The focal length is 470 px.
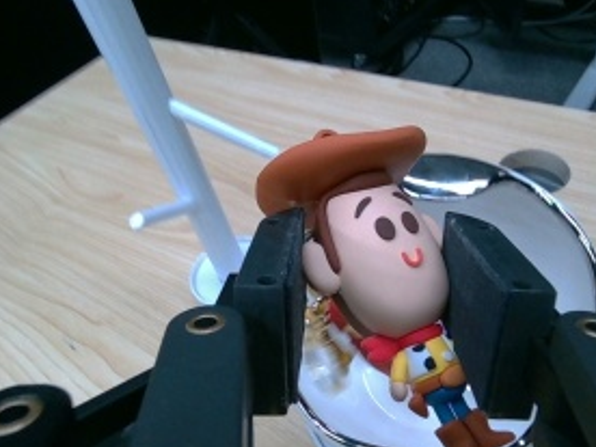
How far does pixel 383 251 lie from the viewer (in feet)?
0.31

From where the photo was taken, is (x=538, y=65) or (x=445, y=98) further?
(x=538, y=65)

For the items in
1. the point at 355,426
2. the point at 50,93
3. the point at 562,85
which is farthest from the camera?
the point at 562,85

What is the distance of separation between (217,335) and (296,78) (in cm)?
44.6

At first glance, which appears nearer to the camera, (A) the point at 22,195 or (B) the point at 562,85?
(A) the point at 22,195

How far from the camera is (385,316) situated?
0.09 m

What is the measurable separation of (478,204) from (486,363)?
0.12 meters

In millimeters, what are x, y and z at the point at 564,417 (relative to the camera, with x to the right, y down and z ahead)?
(39, 29, 65)

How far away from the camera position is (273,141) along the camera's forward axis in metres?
0.42

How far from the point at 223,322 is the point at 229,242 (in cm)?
21.3

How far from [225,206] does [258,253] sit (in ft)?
0.97

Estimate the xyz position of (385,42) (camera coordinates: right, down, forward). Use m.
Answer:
(0.289, -0.594, 1.531)

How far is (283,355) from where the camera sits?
3.08 inches

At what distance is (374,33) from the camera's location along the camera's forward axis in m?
1.50

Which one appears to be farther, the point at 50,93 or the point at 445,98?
the point at 50,93

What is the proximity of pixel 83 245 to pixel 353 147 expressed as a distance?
33.3cm

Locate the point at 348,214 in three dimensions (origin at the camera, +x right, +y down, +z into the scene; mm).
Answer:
(11, -2, 102)

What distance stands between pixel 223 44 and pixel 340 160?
1491 mm

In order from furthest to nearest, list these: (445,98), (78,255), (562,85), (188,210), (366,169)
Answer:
(562,85)
(445,98)
(78,255)
(188,210)
(366,169)

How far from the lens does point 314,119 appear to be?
16.86 inches

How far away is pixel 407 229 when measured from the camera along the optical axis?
9.9 centimetres

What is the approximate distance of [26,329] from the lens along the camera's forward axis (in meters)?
0.33

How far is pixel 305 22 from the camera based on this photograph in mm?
1689
